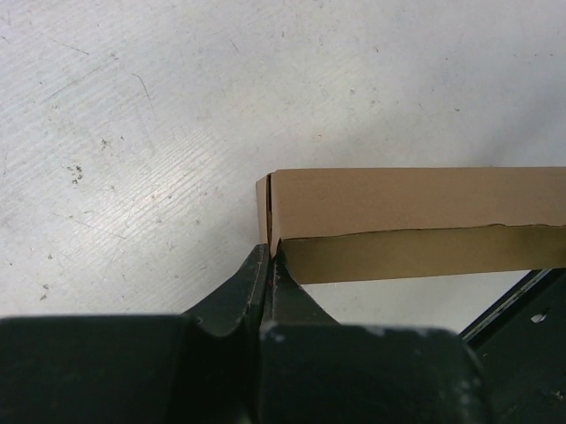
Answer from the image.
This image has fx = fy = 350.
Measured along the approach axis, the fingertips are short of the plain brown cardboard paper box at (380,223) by 0.8 centimeters.
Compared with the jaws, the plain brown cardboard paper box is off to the right.
